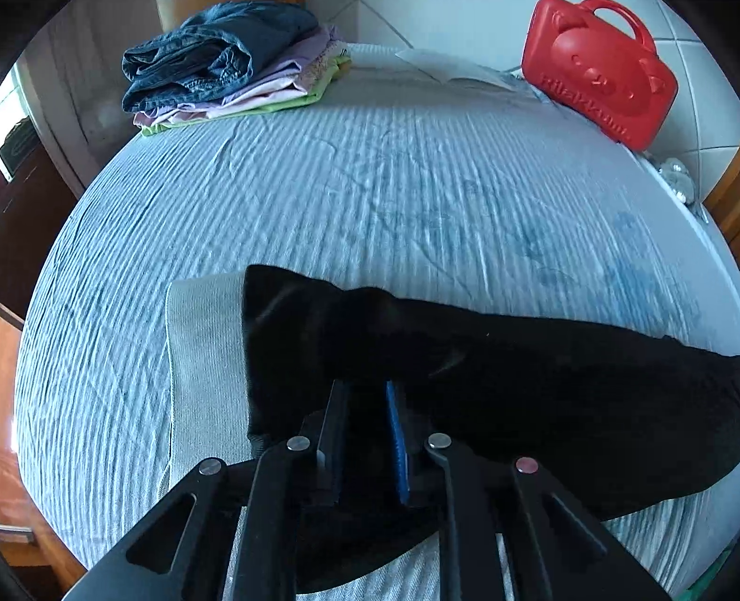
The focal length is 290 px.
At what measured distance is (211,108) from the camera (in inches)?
9.28

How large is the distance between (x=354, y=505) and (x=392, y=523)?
0.018m

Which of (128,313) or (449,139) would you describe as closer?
(128,313)

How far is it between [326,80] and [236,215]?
208mm

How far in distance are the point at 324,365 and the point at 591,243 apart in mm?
232

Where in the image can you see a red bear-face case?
(603, 70)

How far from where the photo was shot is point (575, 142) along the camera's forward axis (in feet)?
0.946

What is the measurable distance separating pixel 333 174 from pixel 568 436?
0.761 ft

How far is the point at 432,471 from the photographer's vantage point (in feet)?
0.220

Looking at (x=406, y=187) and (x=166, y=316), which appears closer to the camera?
(x=166, y=316)

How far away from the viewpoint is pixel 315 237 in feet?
0.577

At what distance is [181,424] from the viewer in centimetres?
11.6

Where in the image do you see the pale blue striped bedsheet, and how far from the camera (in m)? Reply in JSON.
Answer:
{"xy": [368, 206], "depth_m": 0.190}

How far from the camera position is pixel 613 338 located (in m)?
0.141

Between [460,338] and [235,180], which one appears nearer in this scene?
[460,338]

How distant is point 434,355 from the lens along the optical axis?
12.9cm

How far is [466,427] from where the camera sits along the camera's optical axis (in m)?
0.119

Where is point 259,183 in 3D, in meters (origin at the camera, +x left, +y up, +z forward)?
(0.086, 0.092, 0.201)

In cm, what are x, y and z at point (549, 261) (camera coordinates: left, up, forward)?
(-12.7, 2.9, 17.6)
